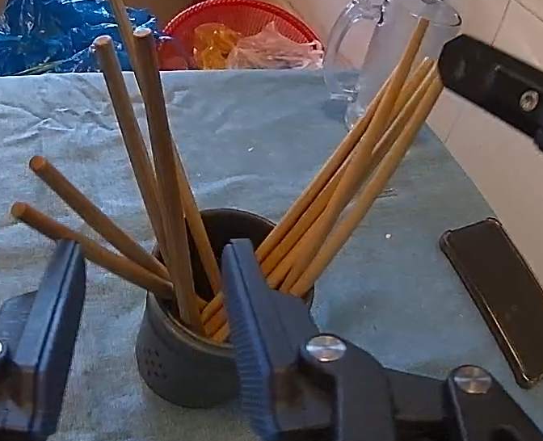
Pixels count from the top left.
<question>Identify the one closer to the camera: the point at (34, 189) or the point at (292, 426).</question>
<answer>The point at (292, 426)</answer>
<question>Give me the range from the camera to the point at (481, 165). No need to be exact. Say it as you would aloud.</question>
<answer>Sixty-five centimetres</answer>
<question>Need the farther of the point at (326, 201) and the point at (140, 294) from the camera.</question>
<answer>The point at (140, 294)</answer>
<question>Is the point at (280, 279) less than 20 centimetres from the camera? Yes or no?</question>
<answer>No</answer>
